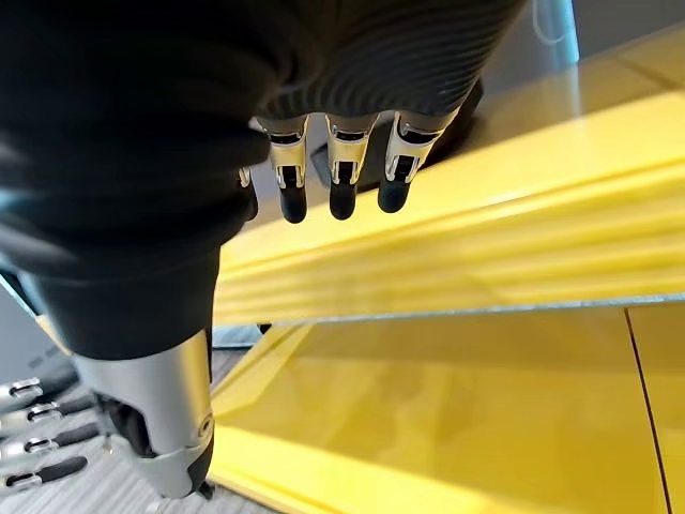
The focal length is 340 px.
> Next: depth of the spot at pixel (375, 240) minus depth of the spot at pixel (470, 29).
0.12 m
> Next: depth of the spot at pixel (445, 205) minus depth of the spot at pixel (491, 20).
0.10 m
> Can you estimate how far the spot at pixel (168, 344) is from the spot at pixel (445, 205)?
0.13 m
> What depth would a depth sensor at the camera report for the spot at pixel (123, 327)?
0.07 m
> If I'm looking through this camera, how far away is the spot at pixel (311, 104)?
0.08 m
